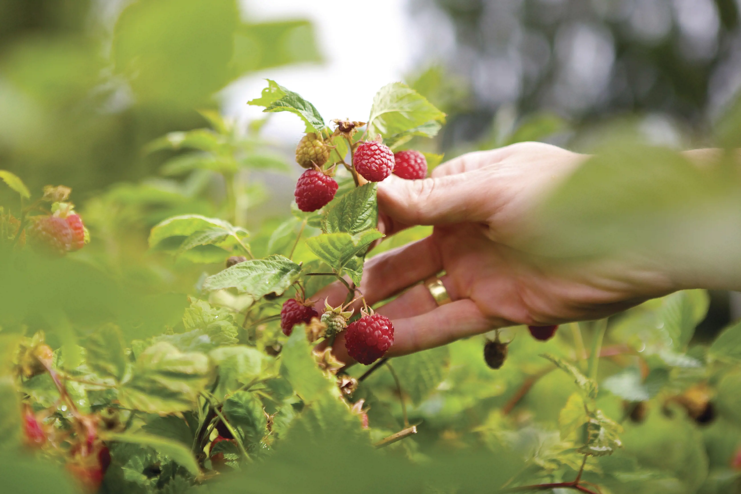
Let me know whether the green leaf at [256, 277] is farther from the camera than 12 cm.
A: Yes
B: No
A
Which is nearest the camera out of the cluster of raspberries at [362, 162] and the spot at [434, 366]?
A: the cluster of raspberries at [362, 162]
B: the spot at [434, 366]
A
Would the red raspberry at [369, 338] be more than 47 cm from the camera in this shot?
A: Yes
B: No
B
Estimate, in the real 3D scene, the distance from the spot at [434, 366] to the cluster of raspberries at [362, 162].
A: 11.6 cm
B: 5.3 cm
A
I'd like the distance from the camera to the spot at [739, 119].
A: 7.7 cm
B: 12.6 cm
B
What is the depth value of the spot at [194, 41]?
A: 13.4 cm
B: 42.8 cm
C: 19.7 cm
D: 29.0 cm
A
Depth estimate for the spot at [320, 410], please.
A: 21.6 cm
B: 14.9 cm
A
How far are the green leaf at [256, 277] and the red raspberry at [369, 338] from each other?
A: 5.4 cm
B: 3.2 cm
A
